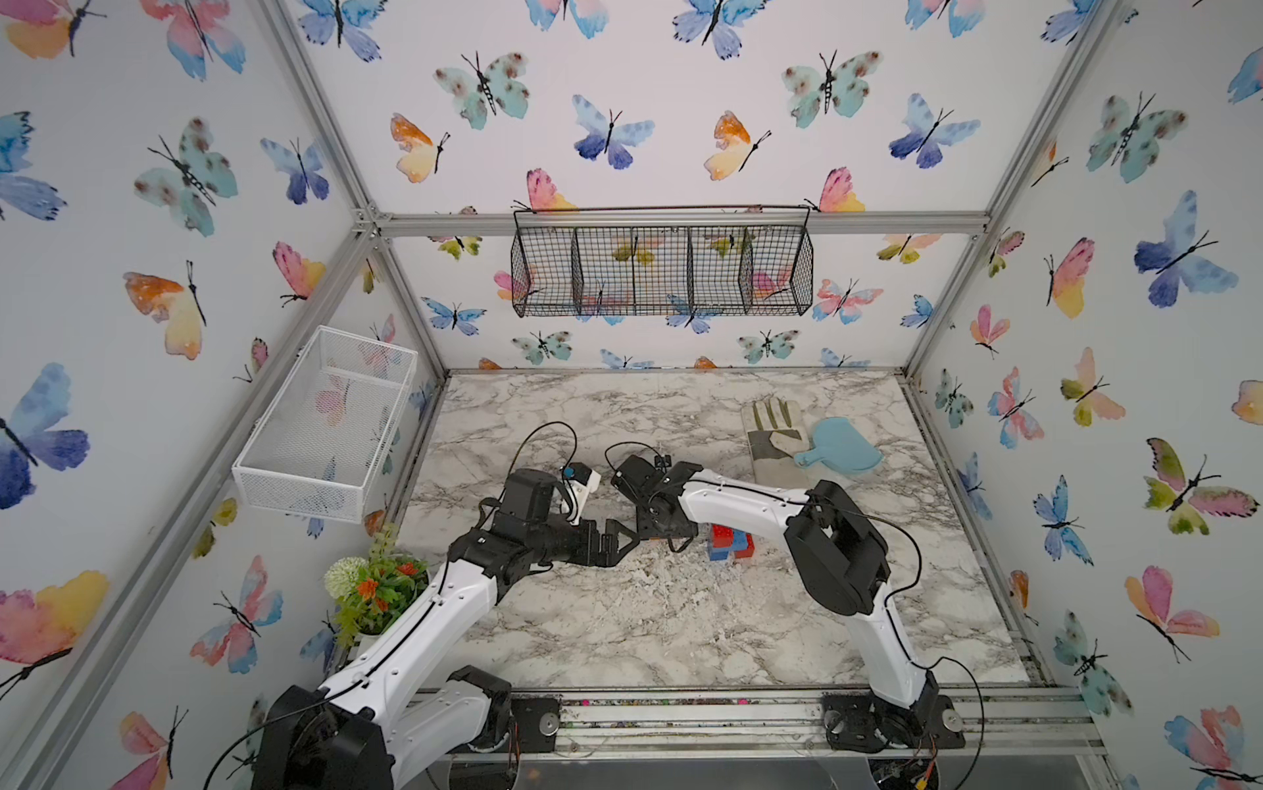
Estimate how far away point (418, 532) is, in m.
0.966
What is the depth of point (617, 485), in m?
0.788
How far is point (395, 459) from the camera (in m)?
1.083
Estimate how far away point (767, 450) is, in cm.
107.1
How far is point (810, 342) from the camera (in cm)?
120.5
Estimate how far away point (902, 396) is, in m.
1.204
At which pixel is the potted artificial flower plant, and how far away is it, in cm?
(370, 592), 69.1 cm
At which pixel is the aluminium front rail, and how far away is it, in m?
(724, 721), 0.764 m
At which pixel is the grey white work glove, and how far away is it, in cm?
(784, 421), 112.3 cm
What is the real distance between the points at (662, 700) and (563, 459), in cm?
50.2
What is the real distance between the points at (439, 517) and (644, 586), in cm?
43.1
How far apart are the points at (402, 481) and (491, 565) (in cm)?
63.8
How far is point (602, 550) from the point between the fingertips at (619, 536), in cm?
9.6
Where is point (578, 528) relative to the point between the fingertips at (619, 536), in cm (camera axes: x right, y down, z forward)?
-5.5, -3.2, -8.3
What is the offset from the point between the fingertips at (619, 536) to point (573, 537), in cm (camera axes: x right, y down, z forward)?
-6.0, -2.1, -9.4
